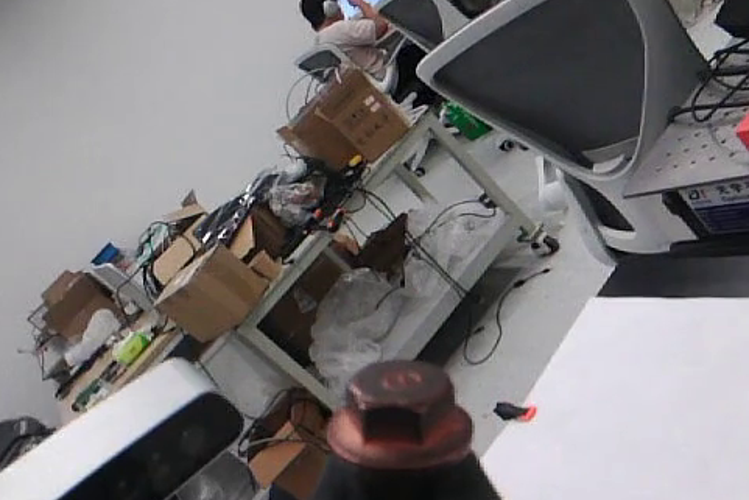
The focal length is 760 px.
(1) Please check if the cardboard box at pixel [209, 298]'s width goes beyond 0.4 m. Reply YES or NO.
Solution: NO
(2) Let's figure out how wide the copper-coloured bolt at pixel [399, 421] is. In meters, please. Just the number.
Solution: 0.018
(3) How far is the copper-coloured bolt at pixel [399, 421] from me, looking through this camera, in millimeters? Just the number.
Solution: 100
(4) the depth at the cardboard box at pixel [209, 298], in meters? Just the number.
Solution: 2.242
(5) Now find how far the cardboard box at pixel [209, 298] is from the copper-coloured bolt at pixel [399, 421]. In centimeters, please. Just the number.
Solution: 220.8
